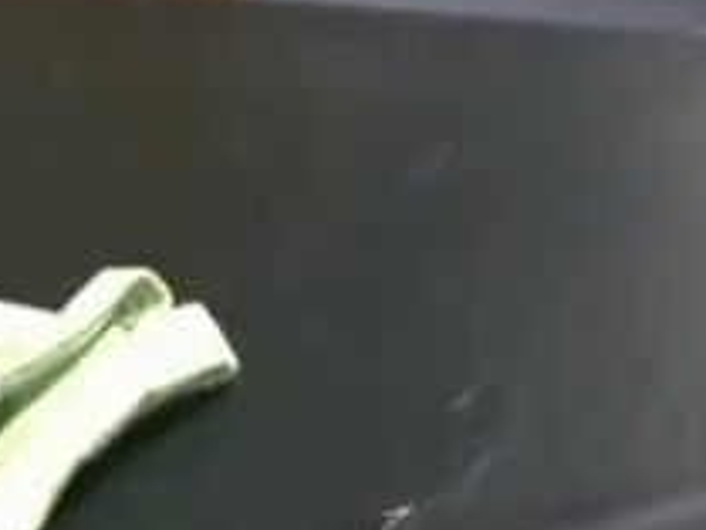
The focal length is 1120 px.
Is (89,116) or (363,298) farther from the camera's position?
(89,116)

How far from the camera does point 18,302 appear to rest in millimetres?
431

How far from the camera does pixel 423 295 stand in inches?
15.97

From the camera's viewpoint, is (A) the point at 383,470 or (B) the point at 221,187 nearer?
(A) the point at 383,470

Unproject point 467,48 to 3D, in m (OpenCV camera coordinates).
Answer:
(0.062, -0.115, 0.594)

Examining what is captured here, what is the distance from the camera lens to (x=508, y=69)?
56.5 cm

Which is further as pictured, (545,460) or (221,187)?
(221,187)

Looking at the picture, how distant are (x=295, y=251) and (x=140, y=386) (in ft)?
0.371

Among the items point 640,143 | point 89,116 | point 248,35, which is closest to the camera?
point 640,143

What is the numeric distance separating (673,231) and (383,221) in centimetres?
11.6

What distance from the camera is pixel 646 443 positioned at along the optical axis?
1.067ft

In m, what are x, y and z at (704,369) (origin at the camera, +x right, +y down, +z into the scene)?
(0.115, 0.035, 0.351)

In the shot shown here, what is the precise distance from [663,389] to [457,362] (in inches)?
2.70

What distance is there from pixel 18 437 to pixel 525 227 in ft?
0.661

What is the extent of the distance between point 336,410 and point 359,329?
43 mm

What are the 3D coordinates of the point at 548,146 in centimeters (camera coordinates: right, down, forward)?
(8.8, -5.3, 49.0)

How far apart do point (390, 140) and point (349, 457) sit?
208 mm

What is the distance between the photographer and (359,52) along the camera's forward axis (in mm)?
601

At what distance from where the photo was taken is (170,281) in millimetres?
431

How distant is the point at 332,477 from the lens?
0.331m

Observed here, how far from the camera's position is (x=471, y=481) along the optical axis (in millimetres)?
322

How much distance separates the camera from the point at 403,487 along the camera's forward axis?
325 millimetres

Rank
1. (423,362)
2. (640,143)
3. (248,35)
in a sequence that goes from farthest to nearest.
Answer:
(248,35), (640,143), (423,362)
